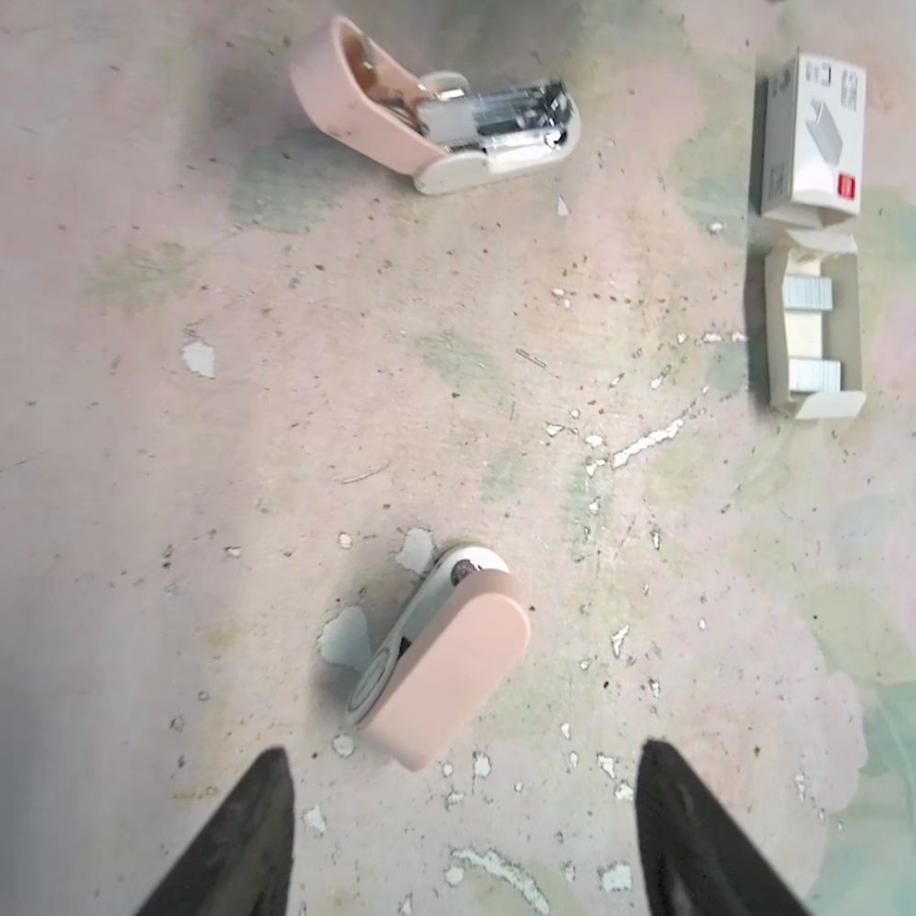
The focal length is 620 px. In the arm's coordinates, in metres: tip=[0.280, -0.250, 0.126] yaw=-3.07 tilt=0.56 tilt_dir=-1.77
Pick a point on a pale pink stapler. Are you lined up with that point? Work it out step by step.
Pale pink stapler: pixel (452, 136)
Spot straight below the gripper: (397, 596)
Gap right in the image ≈ 0.015 m
Gap up in the image ≈ 0.137 m
Image right, in the arm's axes = (cos(yaw), sin(yaw)) = (cos(-3.07), sin(-3.07)) = (-0.997, -0.072)
Image up, in the arm's axes = (-sin(yaw), cos(yaw)) = (0.072, -0.997)
Move = gap right × image right + gap up × image up = 0.015 × (-0.997, -0.072) + 0.137 × (0.072, -0.997) = (-0.005, -0.138) m
Goal = tip + move = (0.280, -0.250) + (-0.005, -0.138) = (0.275, -0.388) m
Length of the move = √((-0.005)² + (-0.138)²) = 0.138 m
Lined up (within 0.02 m)? 0.138 ≥ 0.02, so no
